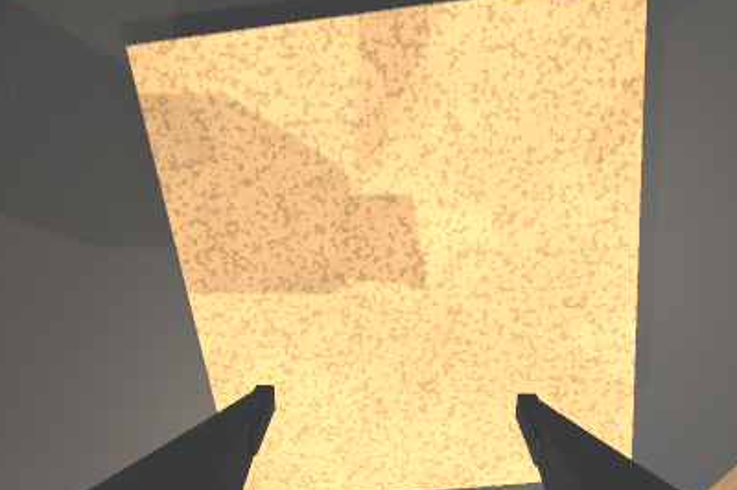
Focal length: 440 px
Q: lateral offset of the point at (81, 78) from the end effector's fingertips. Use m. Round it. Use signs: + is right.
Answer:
-0.15
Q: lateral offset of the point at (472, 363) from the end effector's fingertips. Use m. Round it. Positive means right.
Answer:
+0.04
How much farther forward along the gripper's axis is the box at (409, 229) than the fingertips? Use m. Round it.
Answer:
0.06
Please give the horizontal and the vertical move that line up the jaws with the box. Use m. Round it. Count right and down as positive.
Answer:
+0.01, -0.04
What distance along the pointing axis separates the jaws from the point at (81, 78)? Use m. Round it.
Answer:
0.09
